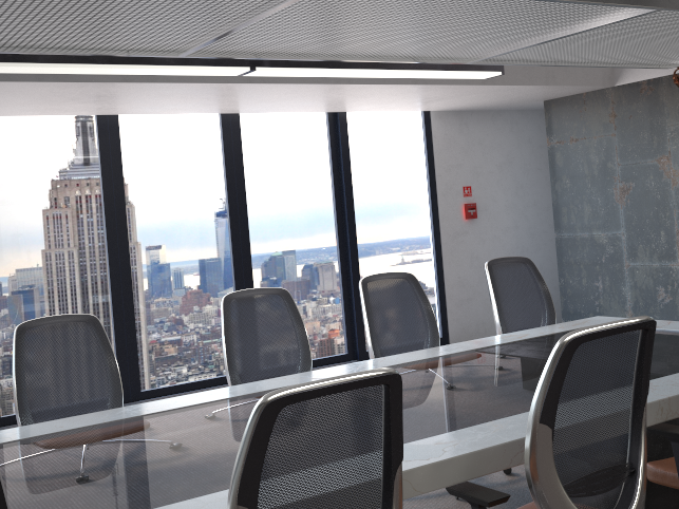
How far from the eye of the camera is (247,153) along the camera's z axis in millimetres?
8977

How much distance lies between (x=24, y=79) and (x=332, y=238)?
399 centimetres

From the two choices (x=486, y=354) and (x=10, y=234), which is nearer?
(x=486, y=354)

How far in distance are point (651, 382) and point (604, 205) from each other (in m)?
5.53

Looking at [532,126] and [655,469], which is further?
[532,126]

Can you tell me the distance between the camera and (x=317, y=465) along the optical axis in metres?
2.38

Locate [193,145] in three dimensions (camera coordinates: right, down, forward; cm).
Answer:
(-134, -101, 871)

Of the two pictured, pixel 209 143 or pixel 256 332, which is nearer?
pixel 256 332

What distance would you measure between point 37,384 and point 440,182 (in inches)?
245

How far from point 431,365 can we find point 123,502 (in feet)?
6.97

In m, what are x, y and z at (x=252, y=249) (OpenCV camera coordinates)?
(-0.82, -0.05, 9.00)

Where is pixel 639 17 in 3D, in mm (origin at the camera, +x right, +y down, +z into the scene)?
(1353, -1070, 4093)

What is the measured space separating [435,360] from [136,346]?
426 cm

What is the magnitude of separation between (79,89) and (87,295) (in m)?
2.28

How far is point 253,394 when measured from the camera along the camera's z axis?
4390mm

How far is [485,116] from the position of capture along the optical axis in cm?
1032

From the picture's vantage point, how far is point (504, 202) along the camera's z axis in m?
10.5

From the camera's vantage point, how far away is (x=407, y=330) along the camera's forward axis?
5491 mm

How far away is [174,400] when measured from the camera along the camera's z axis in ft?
14.5

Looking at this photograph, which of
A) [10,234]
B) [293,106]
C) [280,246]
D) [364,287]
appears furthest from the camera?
[280,246]

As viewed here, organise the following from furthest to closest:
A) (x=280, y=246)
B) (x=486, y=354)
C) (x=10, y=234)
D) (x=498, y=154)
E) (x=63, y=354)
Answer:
(x=498, y=154), (x=280, y=246), (x=10, y=234), (x=486, y=354), (x=63, y=354)

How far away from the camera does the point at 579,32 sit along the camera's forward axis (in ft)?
13.9

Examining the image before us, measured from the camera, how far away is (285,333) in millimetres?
5208
